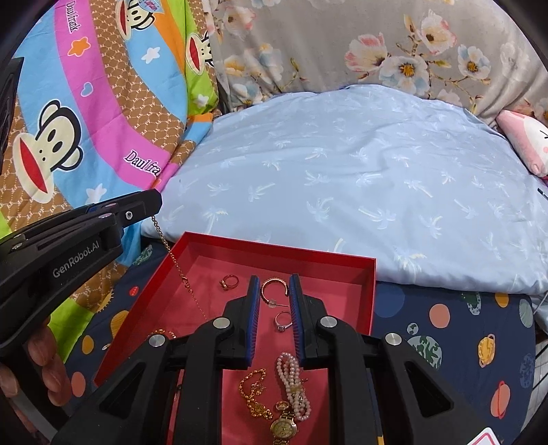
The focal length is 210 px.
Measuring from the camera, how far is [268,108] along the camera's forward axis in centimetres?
71.2

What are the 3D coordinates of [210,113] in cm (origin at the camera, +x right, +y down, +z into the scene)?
(-24.4, -44.3, 68.8)

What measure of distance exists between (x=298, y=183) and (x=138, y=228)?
0.296m

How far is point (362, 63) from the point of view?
594 mm

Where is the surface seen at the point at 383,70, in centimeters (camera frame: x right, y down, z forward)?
(43.1, -63.6, 57.9)

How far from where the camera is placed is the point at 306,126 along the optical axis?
0.531 meters

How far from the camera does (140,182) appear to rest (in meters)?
0.373

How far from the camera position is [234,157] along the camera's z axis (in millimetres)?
430

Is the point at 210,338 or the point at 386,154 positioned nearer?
the point at 210,338

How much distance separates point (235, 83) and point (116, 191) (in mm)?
763

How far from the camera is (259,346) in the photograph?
0.194 m

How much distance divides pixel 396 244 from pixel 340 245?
0.217 feet

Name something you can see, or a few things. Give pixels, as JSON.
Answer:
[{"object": "ring", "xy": [228, 281]}, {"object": "hoop", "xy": [272, 288]}]

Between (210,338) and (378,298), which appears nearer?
(210,338)

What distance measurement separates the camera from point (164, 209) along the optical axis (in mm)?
344

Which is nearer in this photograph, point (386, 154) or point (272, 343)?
point (272, 343)

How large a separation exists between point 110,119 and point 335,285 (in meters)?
0.603

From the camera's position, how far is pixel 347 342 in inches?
2.55
